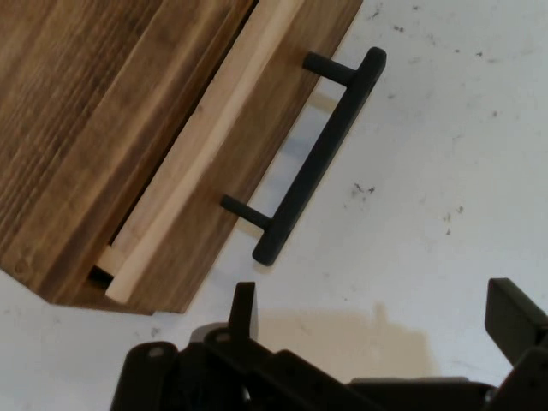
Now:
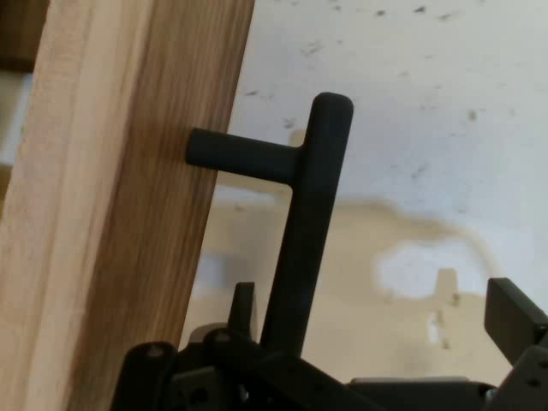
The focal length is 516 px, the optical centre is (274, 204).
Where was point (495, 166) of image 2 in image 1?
[502, 144]
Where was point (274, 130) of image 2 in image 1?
[382, 98]
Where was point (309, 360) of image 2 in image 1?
[367, 223]
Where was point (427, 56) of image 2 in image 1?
[479, 79]
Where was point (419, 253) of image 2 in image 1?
[446, 180]
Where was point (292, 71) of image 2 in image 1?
[401, 70]
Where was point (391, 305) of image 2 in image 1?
[422, 204]
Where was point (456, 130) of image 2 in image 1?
[485, 120]
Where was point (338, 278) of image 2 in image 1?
[396, 183]
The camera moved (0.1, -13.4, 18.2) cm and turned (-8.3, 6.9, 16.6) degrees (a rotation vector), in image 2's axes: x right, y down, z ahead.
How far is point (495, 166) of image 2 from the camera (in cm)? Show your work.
Match in image 1: (502, 144)
Lens distortion: small
Without the rotation = (502, 144) rotated by (8.3, -6.9, -16.6) degrees = (402, 17)
Disparity in y = 17 - 166 = -149 px
Pixels from centre = 17 - 204 = -187 px
Depth = (focal length * move down - pixels from centre * move ahead) / disparity = (516 * (-13.4) - (-187) * 18.2) / (-149) = (-6914.4 - (-3403.4)) / (-149) = -3511 / (-149) = 23.6 cm
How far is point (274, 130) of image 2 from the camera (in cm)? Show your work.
Match in image 1: (382, 98)
Lens distortion: small
Without the rotation = (382, 98) rotated by (8.3, -6.9, -16.6) degrees = (276, 1)
Disparity in y = 1 - 130 = -129 px
Pixels from centre = 1 - 204 = -203 px
Depth = (focal length * move down - pixels from centre * move ahead) / disparity = (516 * (-13.4) - (-203) * 18.2) / (-129) = (-6914.4 - (-3694.6)) / (-129) = -3219.8 / (-129) = 25.0 cm
